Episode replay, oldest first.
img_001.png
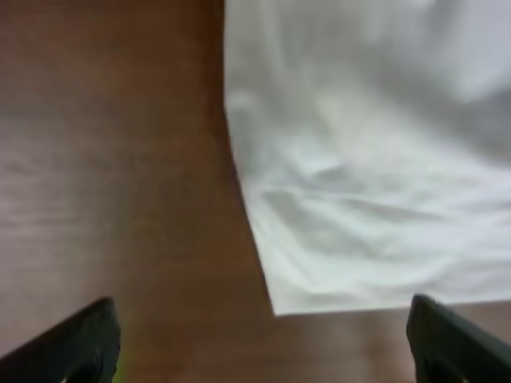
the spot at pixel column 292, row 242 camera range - 6.4 in
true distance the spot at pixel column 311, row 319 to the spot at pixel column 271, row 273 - 1.8 in
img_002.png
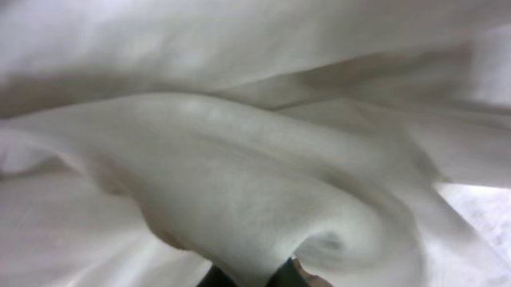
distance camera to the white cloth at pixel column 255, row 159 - 4.9 in
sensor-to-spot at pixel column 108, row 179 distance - 4.4 in
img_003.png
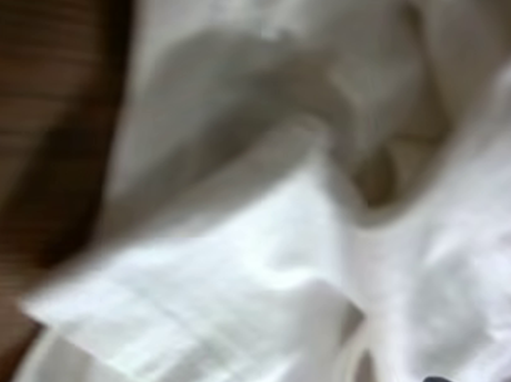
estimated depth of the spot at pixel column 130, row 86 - 4.5 in
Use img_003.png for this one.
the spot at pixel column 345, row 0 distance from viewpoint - 5.4 in
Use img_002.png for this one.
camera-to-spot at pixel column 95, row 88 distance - 4.2 in
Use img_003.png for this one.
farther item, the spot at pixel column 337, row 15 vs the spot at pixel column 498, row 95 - the spot at pixel column 498, row 95
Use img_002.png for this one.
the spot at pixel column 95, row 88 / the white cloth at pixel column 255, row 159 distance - 2.9 in
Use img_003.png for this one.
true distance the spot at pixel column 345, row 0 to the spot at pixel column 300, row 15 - 0.5 in
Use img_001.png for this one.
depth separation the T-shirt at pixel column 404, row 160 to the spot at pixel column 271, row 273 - 1.3 in
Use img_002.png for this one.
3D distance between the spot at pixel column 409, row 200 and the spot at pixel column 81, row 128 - 6.7 in
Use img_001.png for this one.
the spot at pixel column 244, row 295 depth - 7.2 in
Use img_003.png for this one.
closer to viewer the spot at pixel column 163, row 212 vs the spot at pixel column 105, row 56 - the spot at pixel column 105, row 56
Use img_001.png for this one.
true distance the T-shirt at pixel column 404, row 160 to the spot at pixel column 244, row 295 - 4.1 in
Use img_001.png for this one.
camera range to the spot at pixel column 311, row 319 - 7.8 in
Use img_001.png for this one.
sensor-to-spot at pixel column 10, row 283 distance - 6.7 in
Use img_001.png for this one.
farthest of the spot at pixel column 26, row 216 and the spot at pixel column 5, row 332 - the spot at pixel column 5, row 332
